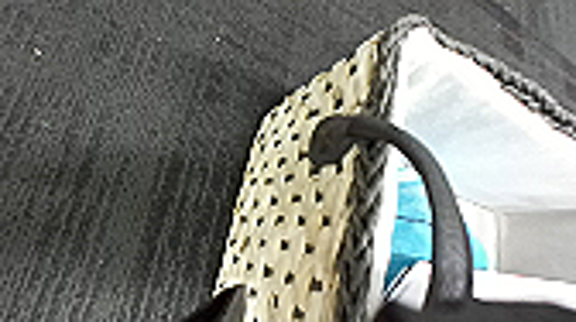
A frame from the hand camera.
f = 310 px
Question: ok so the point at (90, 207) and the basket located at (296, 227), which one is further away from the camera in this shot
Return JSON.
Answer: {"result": "point at (90, 207)"}

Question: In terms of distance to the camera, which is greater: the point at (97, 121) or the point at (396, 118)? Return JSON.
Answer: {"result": "point at (97, 121)"}

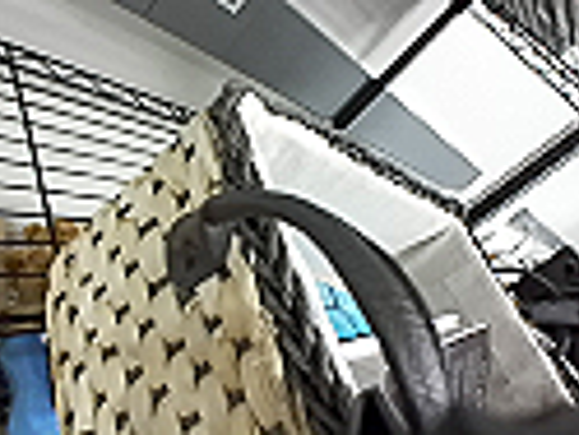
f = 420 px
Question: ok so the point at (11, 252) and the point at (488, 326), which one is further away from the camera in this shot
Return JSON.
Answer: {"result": "point at (11, 252)"}

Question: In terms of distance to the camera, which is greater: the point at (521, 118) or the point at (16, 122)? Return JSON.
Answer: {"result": "point at (521, 118)"}

